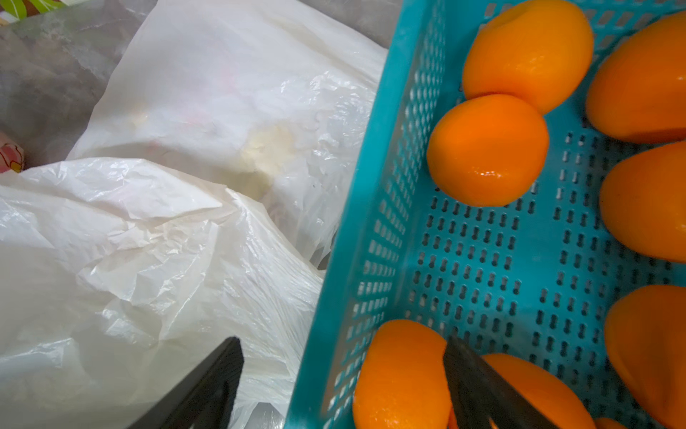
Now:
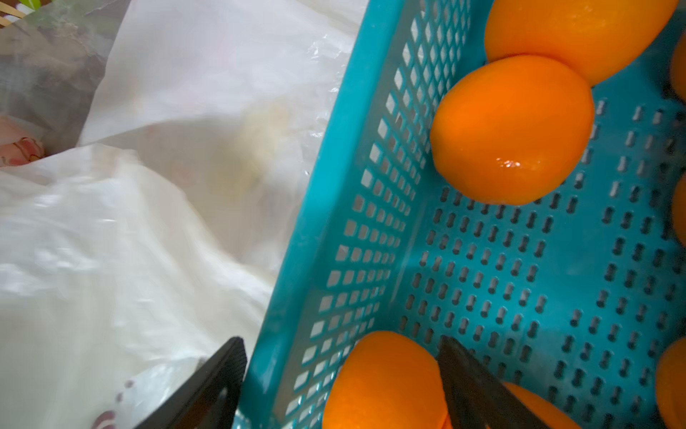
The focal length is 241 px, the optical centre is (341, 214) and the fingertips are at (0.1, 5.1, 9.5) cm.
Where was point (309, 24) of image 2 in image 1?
[311, 61]
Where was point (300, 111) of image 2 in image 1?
[303, 133]
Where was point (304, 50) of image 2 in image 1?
[307, 82]
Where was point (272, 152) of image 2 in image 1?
[278, 167]
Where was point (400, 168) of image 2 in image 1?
[405, 180]
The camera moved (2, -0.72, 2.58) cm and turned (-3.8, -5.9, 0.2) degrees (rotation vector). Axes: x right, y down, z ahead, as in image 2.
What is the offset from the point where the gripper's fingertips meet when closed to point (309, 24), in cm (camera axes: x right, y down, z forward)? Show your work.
Same point in image 1: (311, 61)
Lens distortion: small
With the camera's turn undone = (311, 61) rotated by (3.8, 5.9, -0.2) degrees = (335, 39)
Shift in x = 335 - 309 = 26 px
Pixels from centre = 335 - 341 = -6 px
Depth = (focal length × move right - pixels from centre × move ahead) / shift = (241 × 2 - (-6) × 2.58) / 26 = (482 - (-15.48)) / 26 = 497.48 / 26 = 19.1 cm
Right of the camera ≈ -2.5 cm
Down from the camera ≈ -14.0 cm
From the fingertips = (right, down, depth) - fingertips = (-2.5, -14.0, 19.1) - (0.1, 5.1, 9.5) = (-2.6, -19.1, 9.6) cm
If I closed now, would that point be between the fingertips? no
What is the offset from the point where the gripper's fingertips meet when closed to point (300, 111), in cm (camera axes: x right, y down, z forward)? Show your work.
Same point in image 1: (303, 133)
Lens distortion: small
With the camera's turn undone = (303, 133) rotated by (3.8, 5.9, -0.2) degrees = (327, 116)
Shift in x = 327 - 300 = 27 px
Pixels from centre = 327 - 341 = -14 px
Depth = (focal length × move right - pixels from centre × move ahead) / shift = (241 × 2 - (-14) × 2.58) / 27 = (482 - (-36.12)) / 27 = 518.12 / 27 = 19.2 cm
Right of the camera ≈ -3.3 cm
Down from the camera ≈ -7.6 cm
From the fingertips = (right, down, depth) - fingertips = (-3.3, -7.6, 19.2) - (0.1, 5.1, 9.5) = (-3.4, -12.7, 9.7) cm
If I closed now, would that point be between the fingertips? no
